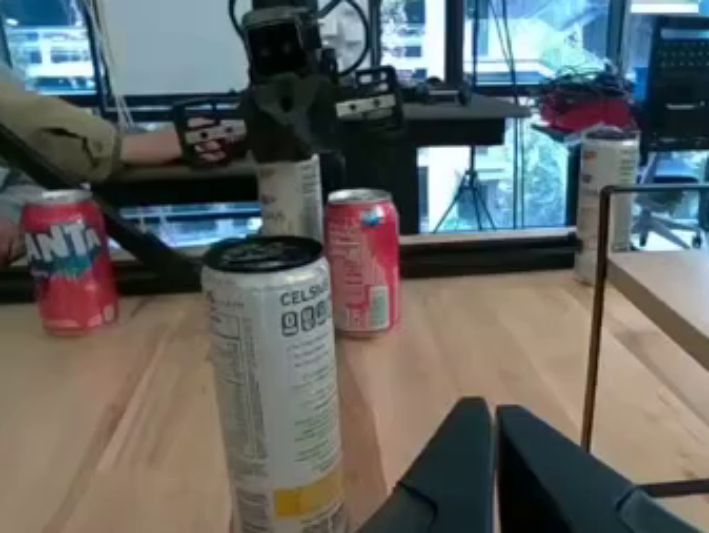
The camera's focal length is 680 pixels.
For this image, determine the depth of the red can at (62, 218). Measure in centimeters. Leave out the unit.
58

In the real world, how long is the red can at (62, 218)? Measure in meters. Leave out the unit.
0.12

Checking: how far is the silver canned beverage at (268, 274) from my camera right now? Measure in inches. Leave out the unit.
11

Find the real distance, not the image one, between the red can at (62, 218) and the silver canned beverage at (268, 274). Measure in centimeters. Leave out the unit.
39

